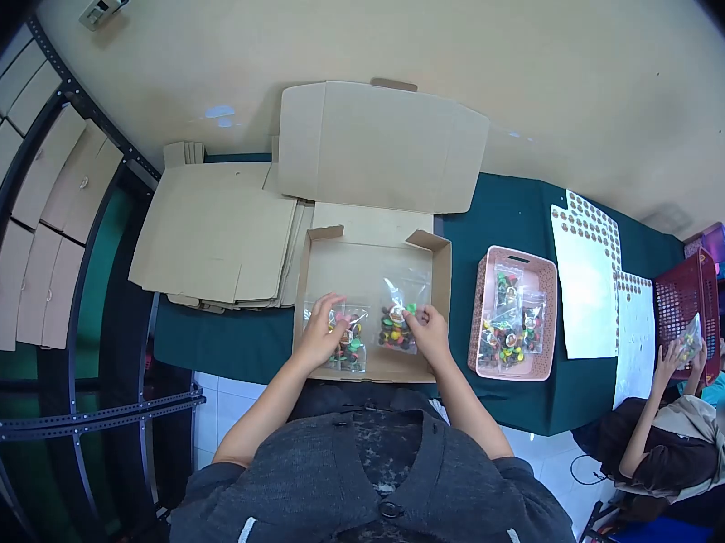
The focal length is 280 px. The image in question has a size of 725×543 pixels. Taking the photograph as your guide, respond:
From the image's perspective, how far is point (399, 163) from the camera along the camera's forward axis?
0.612 m

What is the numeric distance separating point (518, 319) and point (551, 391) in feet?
0.769

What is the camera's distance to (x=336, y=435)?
266 mm

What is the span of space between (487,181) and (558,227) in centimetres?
27.7

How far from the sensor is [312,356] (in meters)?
0.415

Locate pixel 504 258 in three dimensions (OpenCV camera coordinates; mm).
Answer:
(376, -37, 670)

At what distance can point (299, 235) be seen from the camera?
666 millimetres

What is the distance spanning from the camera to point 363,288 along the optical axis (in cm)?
64.0

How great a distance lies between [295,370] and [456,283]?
1.540ft

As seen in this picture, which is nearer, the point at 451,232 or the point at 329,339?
the point at 329,339

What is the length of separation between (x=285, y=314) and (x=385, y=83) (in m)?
0.581

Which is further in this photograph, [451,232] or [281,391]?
[451,232]

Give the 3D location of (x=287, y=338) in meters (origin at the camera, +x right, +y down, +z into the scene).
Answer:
(-0.177, 0.158, 0.623)

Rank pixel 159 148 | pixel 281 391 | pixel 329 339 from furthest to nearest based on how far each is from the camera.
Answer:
1. pixel 159 148
2. pixel 329 339
3. pixel 281 391

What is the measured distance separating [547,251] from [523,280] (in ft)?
0.430

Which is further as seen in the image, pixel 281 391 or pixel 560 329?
pixel 560 329

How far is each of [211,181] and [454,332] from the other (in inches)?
30.53

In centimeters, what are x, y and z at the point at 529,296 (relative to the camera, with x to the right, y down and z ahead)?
(45.7, 6.8, 66.0)

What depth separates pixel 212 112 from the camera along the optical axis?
59.0 cm

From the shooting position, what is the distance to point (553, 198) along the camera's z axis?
0.744 meters

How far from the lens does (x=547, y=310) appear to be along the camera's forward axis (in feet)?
2.057

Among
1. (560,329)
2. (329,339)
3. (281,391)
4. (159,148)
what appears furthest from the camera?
(159,148)

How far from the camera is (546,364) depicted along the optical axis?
22.54 inches
